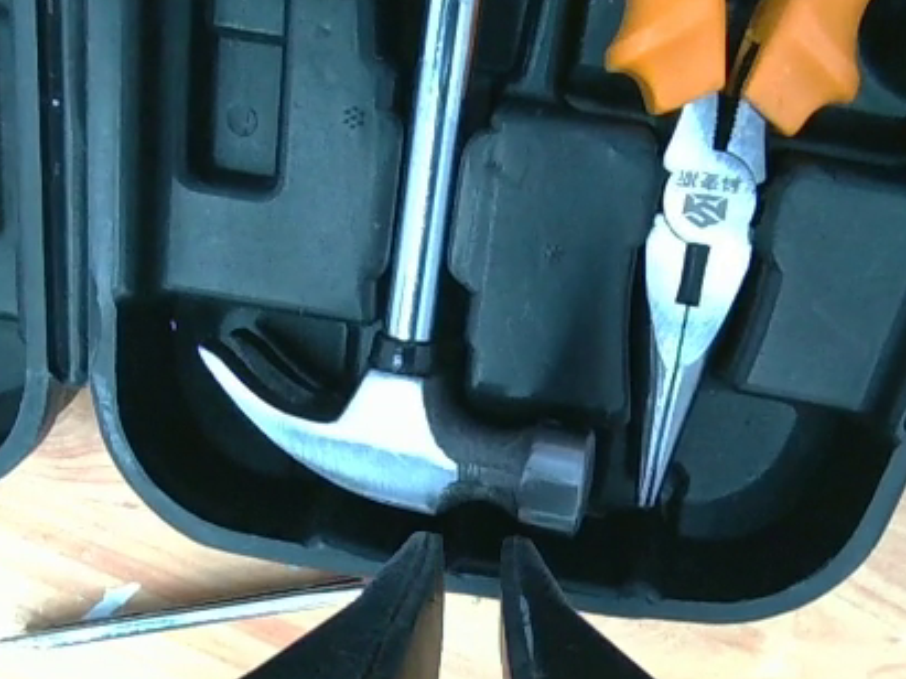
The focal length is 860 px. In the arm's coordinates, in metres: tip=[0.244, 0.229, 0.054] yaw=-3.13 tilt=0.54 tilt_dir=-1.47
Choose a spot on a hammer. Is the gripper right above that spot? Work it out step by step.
Hammer: at (404, 446)
Where the gripper would land: (475, 534)
Offset right in the image ≈ -0.012 m
Offset up in the image ≈ 0.018 m
Image right, in the arm's axes = (cos(yaw), sin(yaw)) = (cos(-3.13), sin(-3.13)) = (-1.000, -0.012)
Image up, in the arm's axes = (-sin(yaw), cos(yaw)) = (0.012, -1.000)
Move = offset right · image right + offset up · image up = -0.012 · (-1.000, -0.012) + 0.018 · (0.012, -1.000) = (0.012, -0.018) m
Goal = tip + move = (0.244, 0.229) + (0.012, -0.018) = (0.256, 0.211) m
Distance to move = √(0.012² + (-0.018)²) = 0.022 m
Lined up (within 0.02 m)? 0.022 ≥ 0.02, so no
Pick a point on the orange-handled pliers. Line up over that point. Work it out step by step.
Orange-handled pliers: at (794, 67)
Where the gripper would land: (475, 534)
Offset right in the image ≈ 0.050 m
Offset up in the image ≈ 0.079 m
Image right, in the arm's axes = (cos(yaw), sin(yaw)) = (cos(-3.13), sin(-3.13)) = (-1.000, -0.012)
Image up, in the arm's axes = (-sin(yaw), cos(yaw)) = (0.012, -1.000)
Move = offset right · image right + offset up · image up = 0.050 · (-1.000, -0.012) + 0.079 · (0.012, -1.000) = (-0.049, -0.080) m
Goal = tip + move = (0.244, 0.229) + (-0.049, -0.080) = (0.195, 0.149) m
Distance to move = √((-0.049)² + (-0.080)²) = 0.094 m
Lined up to begin with (within 0.02 m)? 0.094 ≥ 0.02, so no
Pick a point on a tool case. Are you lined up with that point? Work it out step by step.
Tool case: at (192, 87)
Where the gripper would land: (475, 534)
Offset right in the image ≈ -0.046 m
Offset up in the image ≈ 0.078 m
Image right, in the arm's axes = (cos(yaw), sin(yaw)) = (cos(-3.13), sin(-3.13)) = (-1.000, -0.012)
Image up, in the arm's axes = (-sin(yaw), cos(yaw)) = (0.012, -1.000)
Move = offset right · image right + offset up · image up = -0.046 · (-1.000, -0.012) + 0.078 · (0.012, -1.000) = (0.047, -0.077) m
Goal = tip + move = (0.244, 0.229) + (0.047, -0.077) = (0.291, 0.152) m
Distance to move = √(0.047² + (-0.077)²) = 0.090 m
Lined up (within 0.02 m)? 0.090 ≥ 0.02, so no
